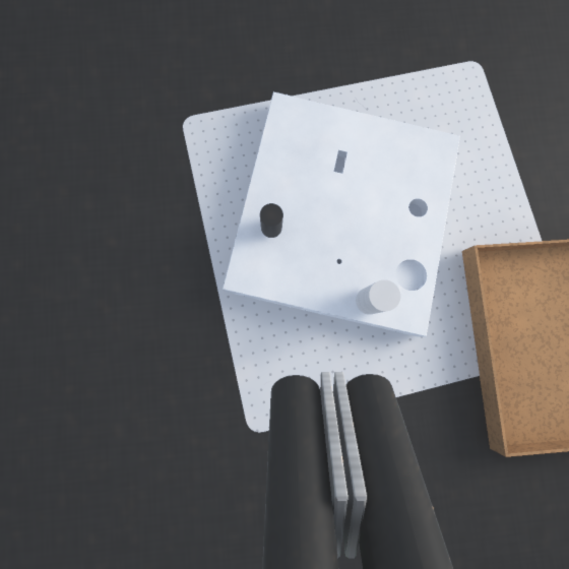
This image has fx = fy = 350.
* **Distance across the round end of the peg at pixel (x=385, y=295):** 2.5 cm
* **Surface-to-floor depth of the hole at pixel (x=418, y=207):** 1.4 cm
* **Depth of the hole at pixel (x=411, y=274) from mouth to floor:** 0.7 cm
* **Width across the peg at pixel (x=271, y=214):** 1.9 cm
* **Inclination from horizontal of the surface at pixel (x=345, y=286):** 0°
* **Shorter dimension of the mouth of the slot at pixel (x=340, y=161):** 0.9 cm
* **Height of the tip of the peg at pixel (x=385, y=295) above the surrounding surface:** 4.4 cm
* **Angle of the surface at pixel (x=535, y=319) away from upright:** 90°
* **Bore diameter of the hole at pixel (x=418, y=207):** 1.8 cm
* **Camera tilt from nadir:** 8°
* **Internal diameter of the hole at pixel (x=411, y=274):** 2.9 cm
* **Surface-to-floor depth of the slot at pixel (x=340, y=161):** 1.2 cm
